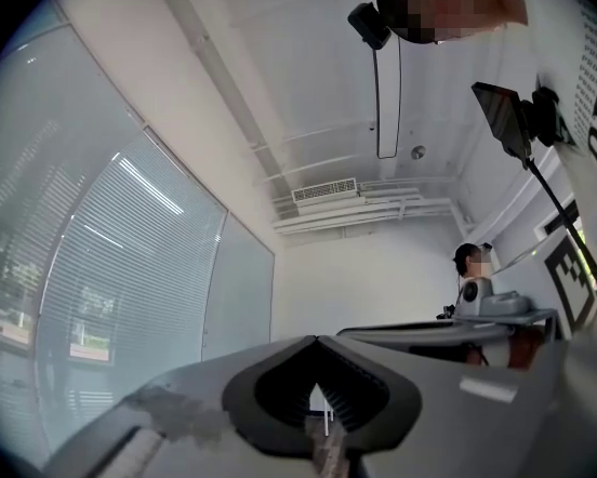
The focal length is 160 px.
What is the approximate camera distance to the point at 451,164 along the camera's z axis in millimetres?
2093

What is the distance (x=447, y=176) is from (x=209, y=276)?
4.035 m

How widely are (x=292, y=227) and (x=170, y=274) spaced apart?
6.767 ft

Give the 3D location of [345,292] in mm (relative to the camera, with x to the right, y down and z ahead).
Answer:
(736, 843, 2407)

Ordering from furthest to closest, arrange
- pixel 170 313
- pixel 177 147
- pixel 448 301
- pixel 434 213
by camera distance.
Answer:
pixel 434 213
pixel 448 301
pixel 177 147
pixel 170 313

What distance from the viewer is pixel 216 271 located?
1520mm

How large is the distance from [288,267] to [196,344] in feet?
6.590

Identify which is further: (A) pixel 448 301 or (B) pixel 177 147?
(A) pixel 448 301

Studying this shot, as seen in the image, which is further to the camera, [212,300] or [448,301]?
[448,301]

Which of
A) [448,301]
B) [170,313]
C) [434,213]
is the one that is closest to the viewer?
[170,313]

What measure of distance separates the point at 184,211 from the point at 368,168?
8.912 feet

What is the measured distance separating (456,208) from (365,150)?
6.195 feet

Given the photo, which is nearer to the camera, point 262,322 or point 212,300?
point 212,300

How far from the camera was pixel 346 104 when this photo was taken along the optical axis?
181.0 centimetres

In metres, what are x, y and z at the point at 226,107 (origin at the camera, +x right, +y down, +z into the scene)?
(-1.039, -1.871, 1.908)

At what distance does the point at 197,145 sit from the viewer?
144.4cm

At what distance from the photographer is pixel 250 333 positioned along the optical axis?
1.763 metres

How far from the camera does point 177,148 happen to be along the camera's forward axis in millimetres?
1213

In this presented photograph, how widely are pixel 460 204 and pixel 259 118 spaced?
355.7 centimetres

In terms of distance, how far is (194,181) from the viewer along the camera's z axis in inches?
55.28

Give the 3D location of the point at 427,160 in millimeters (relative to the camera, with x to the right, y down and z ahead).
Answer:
(2155, -1381, 2165)

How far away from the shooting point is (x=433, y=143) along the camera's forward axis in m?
1.909

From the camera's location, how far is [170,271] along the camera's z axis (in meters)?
1.052
